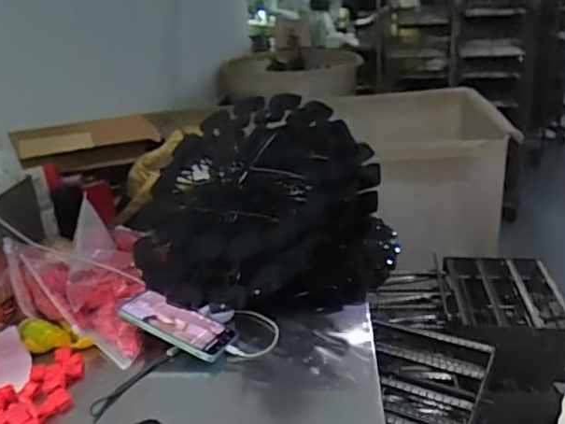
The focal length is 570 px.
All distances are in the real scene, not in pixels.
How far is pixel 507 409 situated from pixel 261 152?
0.893 metres

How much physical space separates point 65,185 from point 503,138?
1.103 meters

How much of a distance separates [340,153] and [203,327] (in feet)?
1.150

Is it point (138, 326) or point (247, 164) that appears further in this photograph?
point (247, 164)

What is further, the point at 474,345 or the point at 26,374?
the point at 474,345

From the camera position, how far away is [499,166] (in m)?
1.699

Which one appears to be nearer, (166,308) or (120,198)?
(166,308)

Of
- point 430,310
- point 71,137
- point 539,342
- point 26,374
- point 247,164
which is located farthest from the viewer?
point 430,310

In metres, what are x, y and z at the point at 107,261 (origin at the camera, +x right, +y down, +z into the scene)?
(-0.270, 0.077, 0.882)

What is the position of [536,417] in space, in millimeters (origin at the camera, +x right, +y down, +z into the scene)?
(595, 483, 1364)

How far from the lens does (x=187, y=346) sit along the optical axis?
760mm

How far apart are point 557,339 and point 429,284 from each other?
1.064 ft

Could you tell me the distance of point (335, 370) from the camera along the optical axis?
3.066 feet

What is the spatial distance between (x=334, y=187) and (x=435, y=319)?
0.664m

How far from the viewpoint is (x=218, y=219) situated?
0.911 metres

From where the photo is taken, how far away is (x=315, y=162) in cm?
90.2

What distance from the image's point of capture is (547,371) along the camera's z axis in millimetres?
1326

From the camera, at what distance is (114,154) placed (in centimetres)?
116.4

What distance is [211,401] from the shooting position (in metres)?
1.329

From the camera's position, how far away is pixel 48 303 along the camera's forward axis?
2.669 feet

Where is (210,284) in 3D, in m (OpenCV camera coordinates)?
(-0.110, 0.110, 0.874)

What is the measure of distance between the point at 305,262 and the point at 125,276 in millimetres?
273

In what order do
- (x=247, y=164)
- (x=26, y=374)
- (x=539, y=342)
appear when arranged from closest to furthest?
(x=26, y=374) → (x=247, y=164) → (x=539, y=342)
